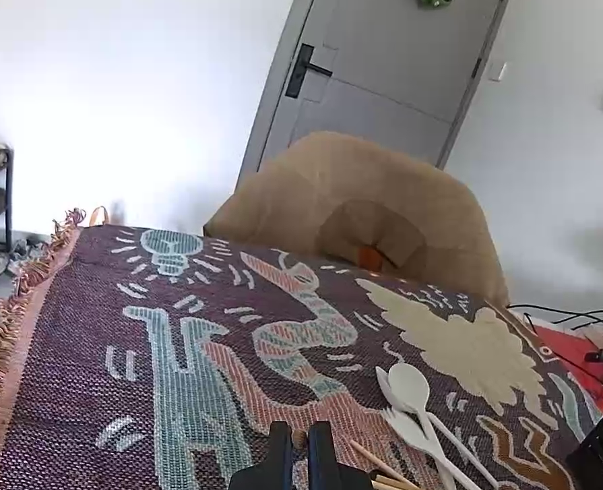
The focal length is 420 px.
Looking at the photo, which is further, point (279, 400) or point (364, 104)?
point (364, 104)

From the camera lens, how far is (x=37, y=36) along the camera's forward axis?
51.07 inches

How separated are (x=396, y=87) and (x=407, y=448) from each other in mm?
1672

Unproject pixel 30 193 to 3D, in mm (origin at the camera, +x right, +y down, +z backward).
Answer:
(-1199, -288, -1572)

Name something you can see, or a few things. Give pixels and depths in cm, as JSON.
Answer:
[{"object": "patterned cloth", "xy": [77, 397], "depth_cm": 24.6}]

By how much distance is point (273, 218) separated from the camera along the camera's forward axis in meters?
0.714

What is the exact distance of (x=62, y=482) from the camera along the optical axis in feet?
0.591

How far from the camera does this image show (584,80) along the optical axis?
1.109 meters

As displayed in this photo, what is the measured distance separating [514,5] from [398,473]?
2.009 meters

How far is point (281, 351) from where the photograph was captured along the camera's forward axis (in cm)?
36.8

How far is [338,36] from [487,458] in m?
1.635

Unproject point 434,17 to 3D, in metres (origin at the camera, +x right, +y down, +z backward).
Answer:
(0.567, -1.029, -1.567)

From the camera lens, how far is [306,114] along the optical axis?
5.538 ft

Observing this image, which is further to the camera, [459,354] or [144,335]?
[459,354]

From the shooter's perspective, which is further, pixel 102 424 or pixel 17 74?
pixel 17 74

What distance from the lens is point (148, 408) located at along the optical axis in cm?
25.8

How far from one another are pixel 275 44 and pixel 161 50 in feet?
1.471

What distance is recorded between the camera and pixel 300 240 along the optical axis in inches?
29.14
